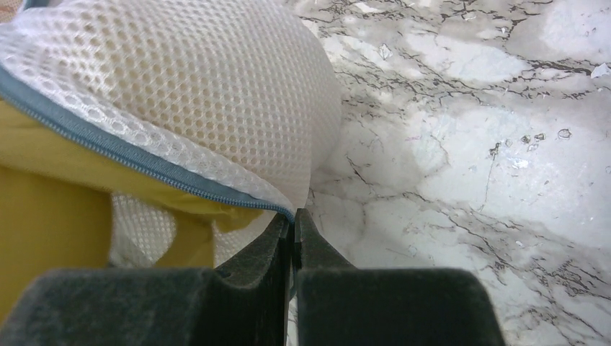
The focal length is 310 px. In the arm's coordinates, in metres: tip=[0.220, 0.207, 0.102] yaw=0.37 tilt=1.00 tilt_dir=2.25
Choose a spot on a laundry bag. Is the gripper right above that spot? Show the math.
Laundry bag: pixel (215, 93)
Going straight down, the gripper lands at: (351, 205)
Gap right in the image: about -0.012 m
Gap up in the image: about 0.047 m
Image right, in the arm's axes = (cos(yaw), sin(yaw)) = (cos(0.37), sin(0.37)) = (0.932, 0.362)
Image up, in the arm's axes = (-sin(yaw), cos(yaw)) = (-0.362, 0.932)
Move = gap right * image right + gap up * image up = -0.012 * (0.932, 0.362) + 0.047 * (-0.362, 0.932) = (-0.028, 0.039) m
New position = tip + move = (0.220, 0.207) + (-0.028, 0.039) = (0.192, 0.246) m
Distance to move = sqrt((-0.028)^2 + 0.039^2) = 0.048 m
Lined up (within 0.02 m)? 0.048 >= 0.02, so no
